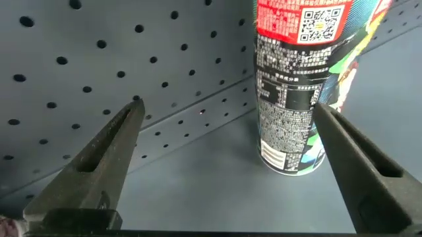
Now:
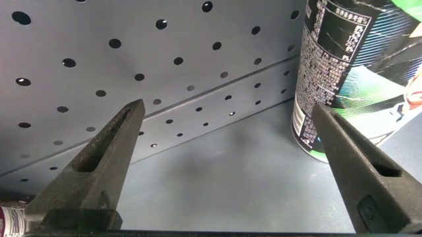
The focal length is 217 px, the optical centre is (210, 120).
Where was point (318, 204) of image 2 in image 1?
[279, 186]
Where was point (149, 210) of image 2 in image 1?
[144, 210]
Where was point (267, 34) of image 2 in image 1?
[226, 64]
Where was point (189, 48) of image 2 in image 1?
[172, 75]
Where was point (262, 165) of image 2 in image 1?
[234, 163]
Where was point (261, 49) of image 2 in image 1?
[223, 73]
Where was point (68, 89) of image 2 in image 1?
[82, 109]
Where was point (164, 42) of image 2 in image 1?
[155, 71]
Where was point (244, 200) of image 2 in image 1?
[222, 191]
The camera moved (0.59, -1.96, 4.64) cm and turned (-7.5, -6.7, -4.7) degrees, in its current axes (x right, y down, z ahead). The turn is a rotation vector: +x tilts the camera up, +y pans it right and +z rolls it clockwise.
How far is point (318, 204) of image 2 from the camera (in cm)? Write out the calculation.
Same point in image 1: (279, 186)
Lens distortion: small
Corrected for the turn = (279, 186) rotated by (7.5, 6.7, 4.7) degrees = (301, 165)
Shift in y = 165 - 204 = -39 px
Pixels from centre = 165 - 120 = 45 px
Depth = (focal length * move down - pixels from centre * move ahead) / shift = (217 * (-1.96) - 45 * 4.64) / (-39) = (-425.32 - 208.8) / (-39) = -634.12 / (-39) = 16.3 cm
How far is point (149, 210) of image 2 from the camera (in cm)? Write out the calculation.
Same point in image 1: (144, 210)
Lens distortion: small
Corrected for the turn = (144, 210) rotated by (7.5, 6.7, 4.7) degrees = (168, 172)
Shift in y = 172 - 210 = -38 px
Pixels from centre = 172 - 120 = 52 px
Depth = (focal length * move down - pixels from centre * move ahead) / shift = (217 * (-1.96) - 52 * 4.64) / (-38) = (-425.32 - 241.28) / (-38) = -666.6 / (-38) = 17.5 cm
